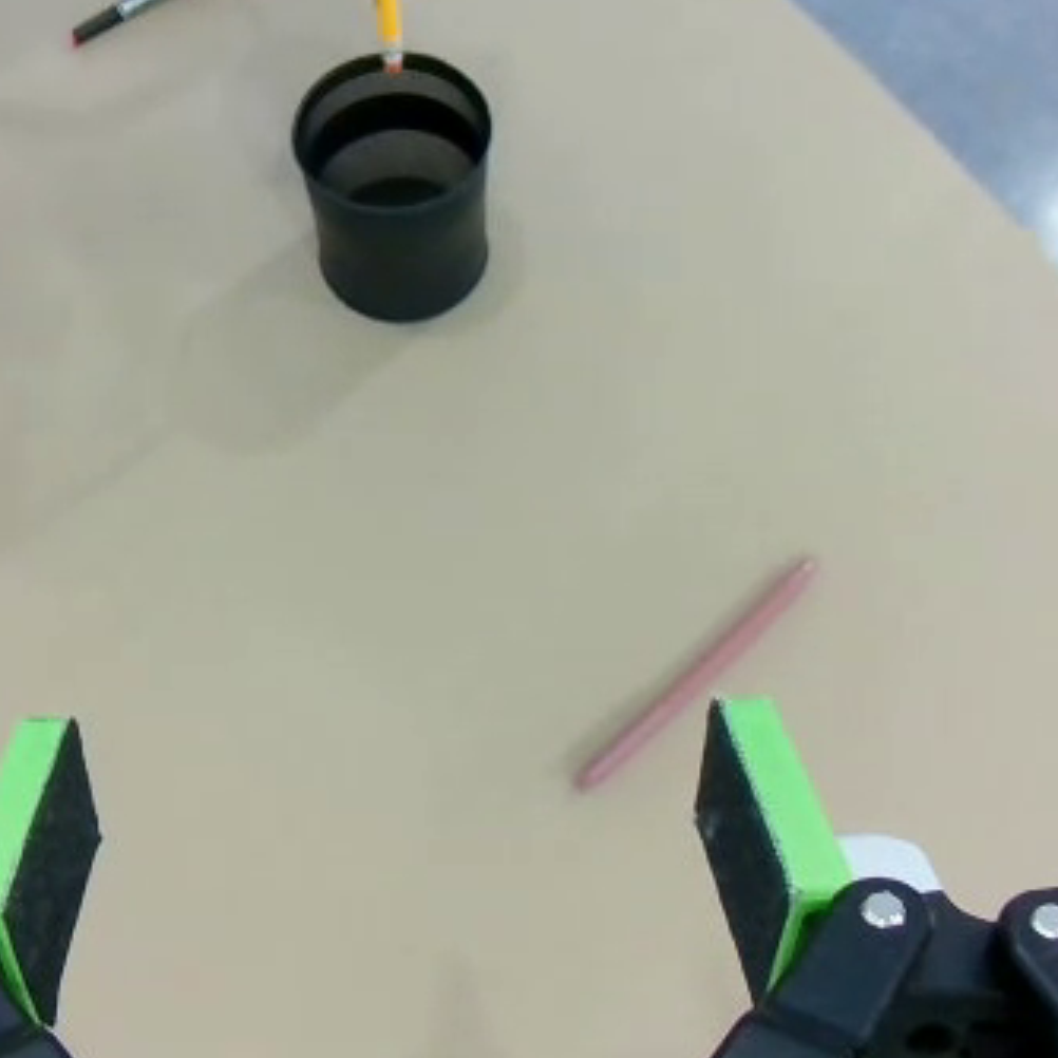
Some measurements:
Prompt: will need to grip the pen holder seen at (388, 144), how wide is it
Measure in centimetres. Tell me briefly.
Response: Somewhere near 7.1 cm.

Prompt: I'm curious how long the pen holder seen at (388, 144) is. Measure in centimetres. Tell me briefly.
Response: around 11.3 cm

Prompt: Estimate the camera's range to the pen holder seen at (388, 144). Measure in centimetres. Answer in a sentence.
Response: The depth is 51.2 cm.

